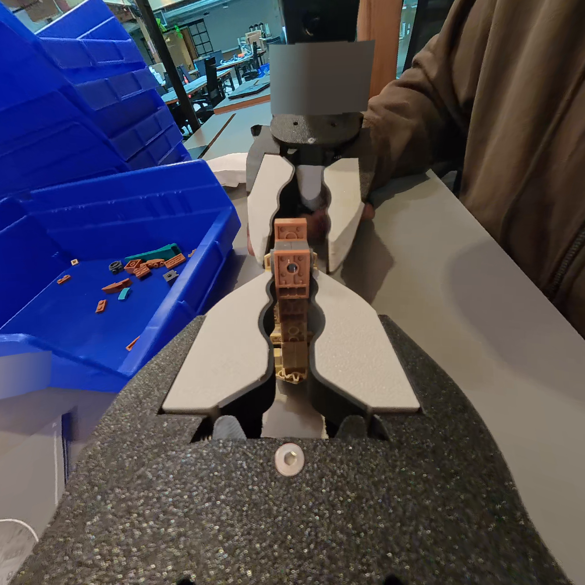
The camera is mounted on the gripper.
Can you tell if the point at 20,462 is closer to the camera than the point at 490,21?
A) Yes
B) No
A) Yes
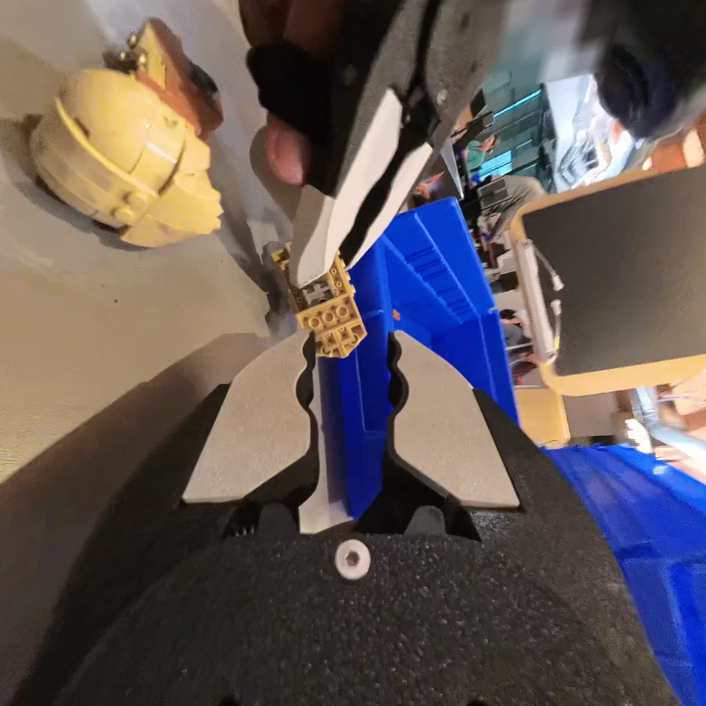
Can you tell if the point at 234,105 is closer to the camera than the point at 163,351?
A) No
B) Yes
A) No
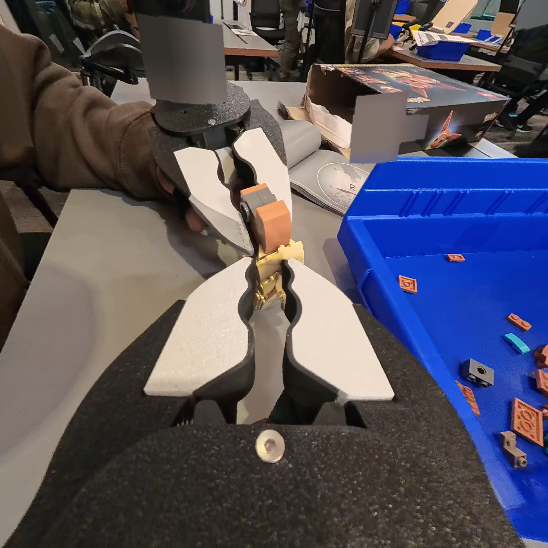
Can you tell if the point at 403,56 is closer to the camera than the point at 464,27?
A) No
B) Yes
B) Yes
